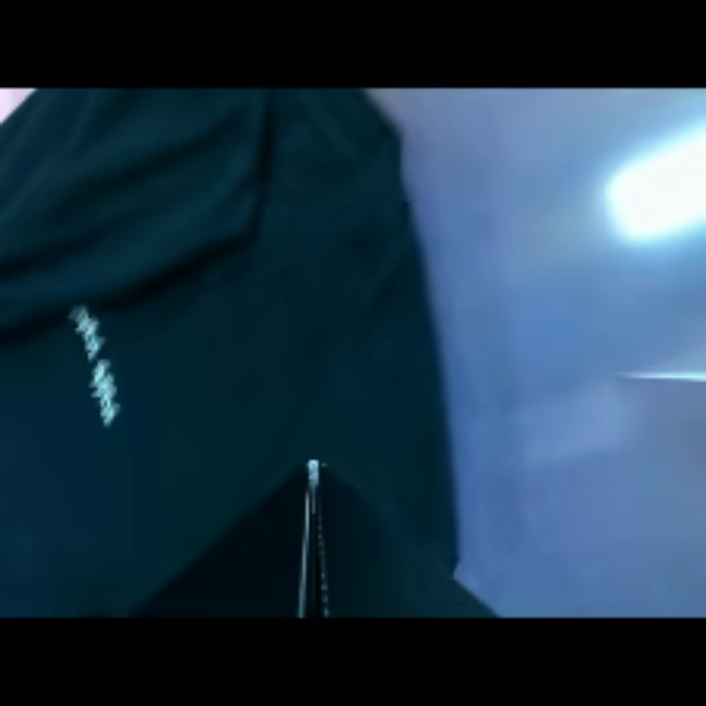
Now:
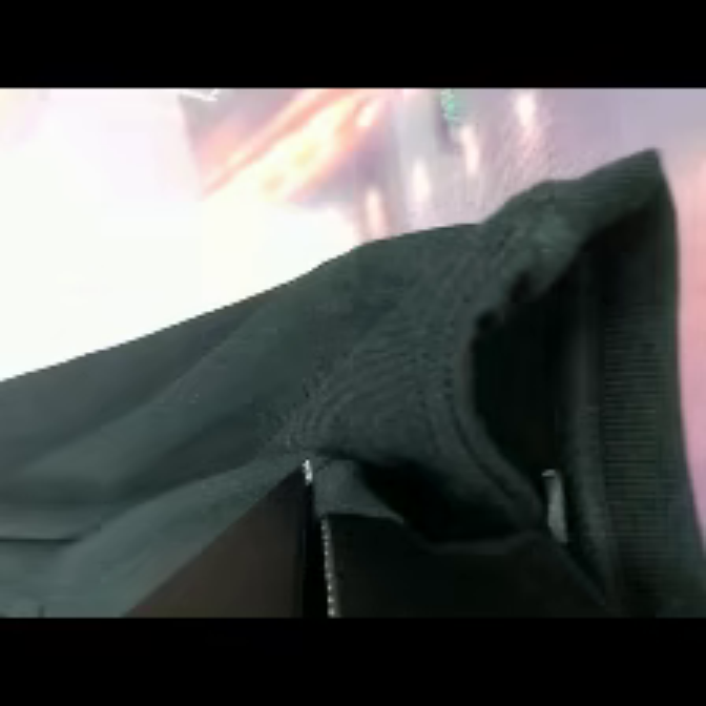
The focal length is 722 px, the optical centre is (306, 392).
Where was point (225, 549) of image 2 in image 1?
on the gripper
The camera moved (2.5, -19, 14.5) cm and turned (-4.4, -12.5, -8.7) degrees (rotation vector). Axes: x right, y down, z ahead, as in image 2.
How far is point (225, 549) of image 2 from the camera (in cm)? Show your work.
Match in image 1: it moves with the camera, so can't triangulate
Depth ≈ 14.6 cm
